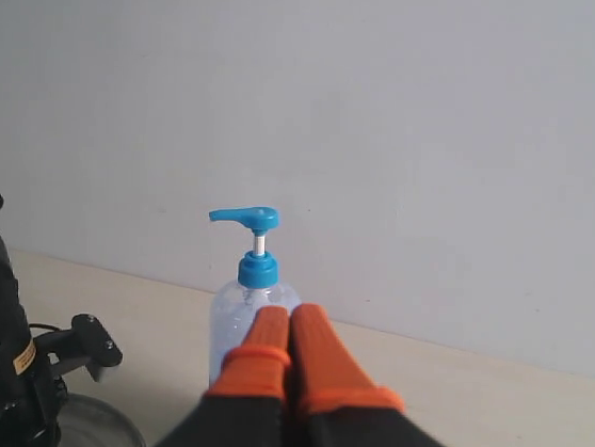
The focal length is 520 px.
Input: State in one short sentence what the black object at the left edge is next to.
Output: The black object is next to a round grey dish.
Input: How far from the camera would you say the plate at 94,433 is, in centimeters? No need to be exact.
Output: 55
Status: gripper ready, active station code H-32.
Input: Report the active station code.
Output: The active station code is H-32.
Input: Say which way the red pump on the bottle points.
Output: The pump is blue; it points left.
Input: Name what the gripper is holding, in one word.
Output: Nothing
